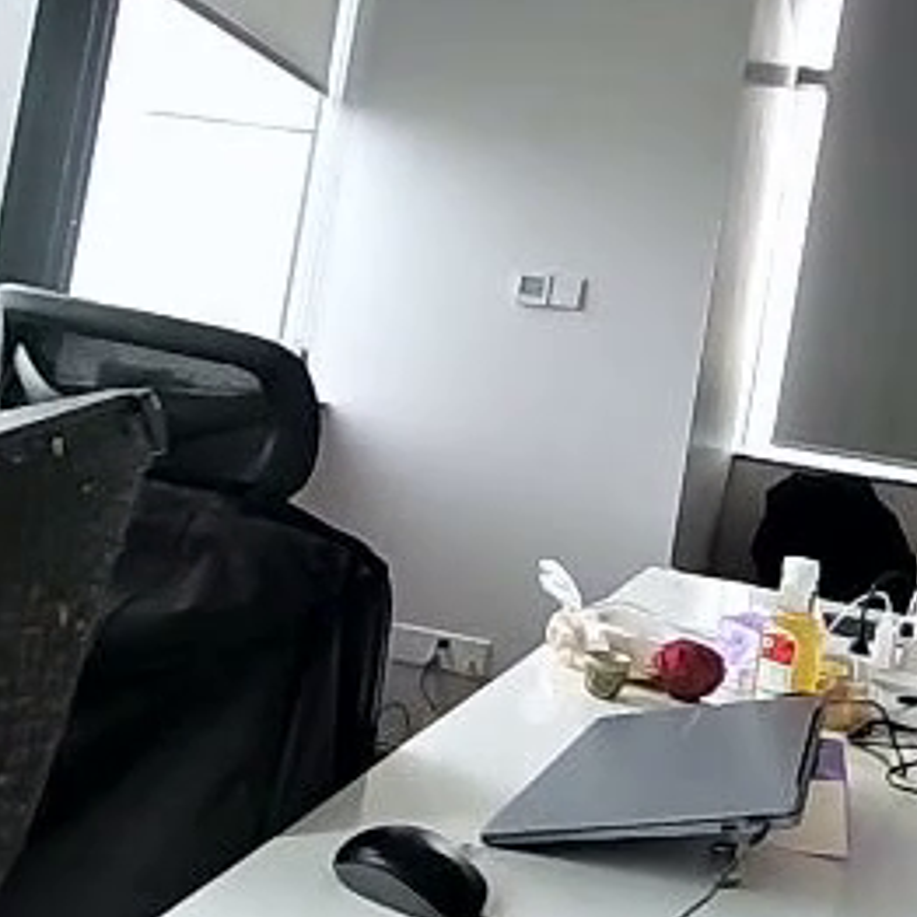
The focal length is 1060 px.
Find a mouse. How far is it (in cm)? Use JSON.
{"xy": [407, 873], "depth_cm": 67.7}
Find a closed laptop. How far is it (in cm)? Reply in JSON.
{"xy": [638, 782], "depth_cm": 85.4}
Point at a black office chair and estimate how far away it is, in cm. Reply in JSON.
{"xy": [176, 558], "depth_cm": 75.7}
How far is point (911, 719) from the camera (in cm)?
130.8
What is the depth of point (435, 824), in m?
0.80
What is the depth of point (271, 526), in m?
0.79
